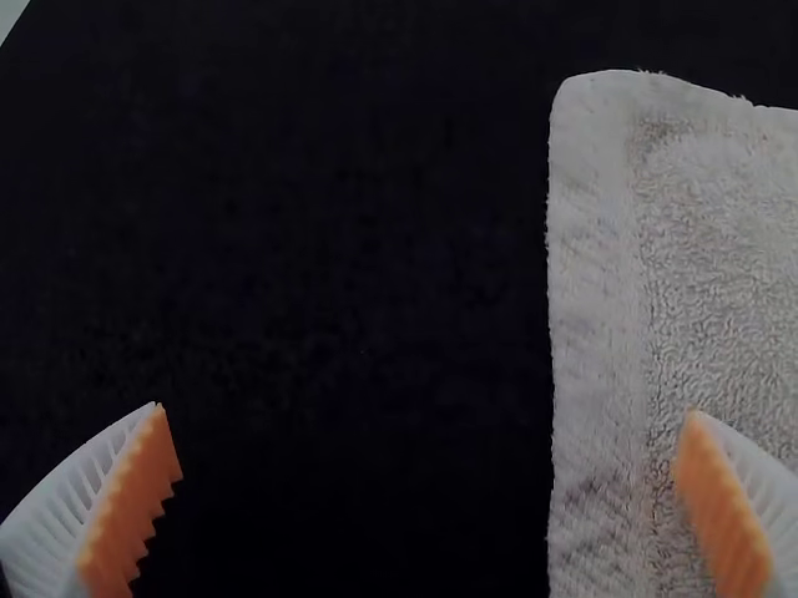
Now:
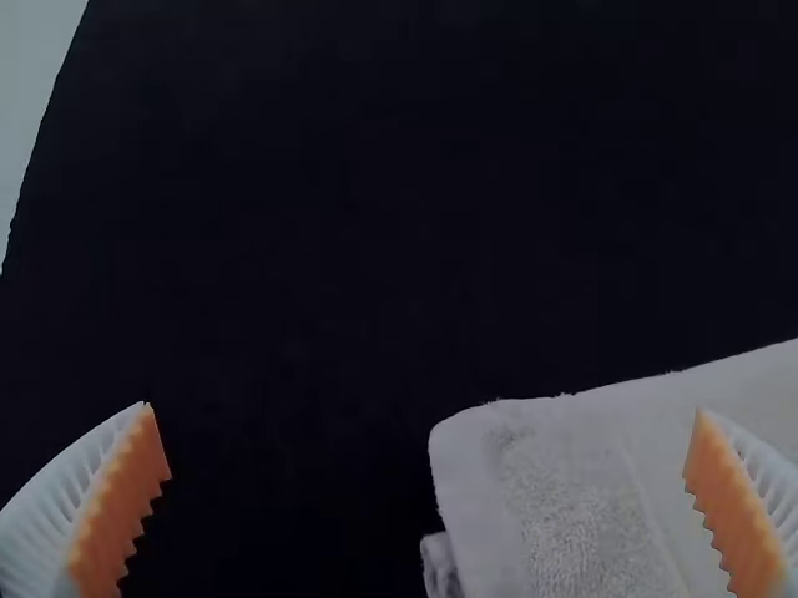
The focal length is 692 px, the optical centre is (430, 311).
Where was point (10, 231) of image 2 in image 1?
out of view
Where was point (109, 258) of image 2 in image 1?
[11, 320]
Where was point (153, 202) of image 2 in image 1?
[99, 214]
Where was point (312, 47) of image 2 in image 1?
out of view
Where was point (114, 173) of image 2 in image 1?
[57, 145]
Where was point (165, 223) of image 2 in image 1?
[107, 265]
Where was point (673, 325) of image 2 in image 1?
out of view
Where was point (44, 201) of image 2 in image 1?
out of view
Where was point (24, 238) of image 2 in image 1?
out of view
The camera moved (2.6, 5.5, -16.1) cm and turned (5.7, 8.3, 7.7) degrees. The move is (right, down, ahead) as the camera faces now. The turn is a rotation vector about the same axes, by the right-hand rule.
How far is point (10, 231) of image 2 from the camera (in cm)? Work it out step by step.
Match in image 1: out of view, so can't triangulate
Estimated depth ≈ 29.8 cm
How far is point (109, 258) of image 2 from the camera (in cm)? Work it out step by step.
Match in image 1: (11, 320)
Lens distortion: too large to triangulate
Estimated depth ≈ 28.4 cm
